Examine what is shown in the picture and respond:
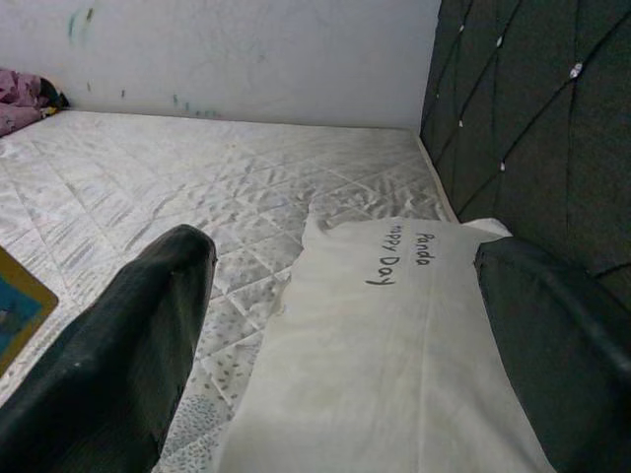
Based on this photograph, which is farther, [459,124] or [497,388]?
[459,124]

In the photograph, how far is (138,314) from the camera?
0.06m

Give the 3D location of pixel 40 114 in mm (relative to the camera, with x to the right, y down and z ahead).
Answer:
(-914, -391, 1331)

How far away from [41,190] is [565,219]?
40.86 inches

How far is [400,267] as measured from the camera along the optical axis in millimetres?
461

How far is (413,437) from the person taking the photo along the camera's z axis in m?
0.29

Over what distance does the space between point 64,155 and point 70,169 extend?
0.375 feet

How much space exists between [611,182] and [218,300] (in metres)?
0.54

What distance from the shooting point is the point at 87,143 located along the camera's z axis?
3.864ft

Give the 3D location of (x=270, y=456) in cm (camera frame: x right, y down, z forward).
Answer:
(-3.6, 17.5, 31.3)

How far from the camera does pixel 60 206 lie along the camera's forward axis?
87.0cm

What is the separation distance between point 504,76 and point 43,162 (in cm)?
110.9

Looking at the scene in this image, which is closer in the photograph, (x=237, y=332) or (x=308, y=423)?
(x=308, y=423)

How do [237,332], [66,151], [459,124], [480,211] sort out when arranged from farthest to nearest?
[66,151] > [459,124] > [480,211] > [237,332]

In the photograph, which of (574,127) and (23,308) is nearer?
(23,308)

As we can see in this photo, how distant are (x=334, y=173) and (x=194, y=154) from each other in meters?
0.40

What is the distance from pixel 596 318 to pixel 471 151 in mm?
808

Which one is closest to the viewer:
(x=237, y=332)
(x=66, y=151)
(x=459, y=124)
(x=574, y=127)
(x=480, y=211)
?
(x=574, y=127)

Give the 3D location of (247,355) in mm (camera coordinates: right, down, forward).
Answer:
(-95, 171, 559)

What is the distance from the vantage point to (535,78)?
0.57 metres

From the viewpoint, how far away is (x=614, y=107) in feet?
1.32

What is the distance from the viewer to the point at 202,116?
1.42 metres

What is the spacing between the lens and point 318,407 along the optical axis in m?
0.33
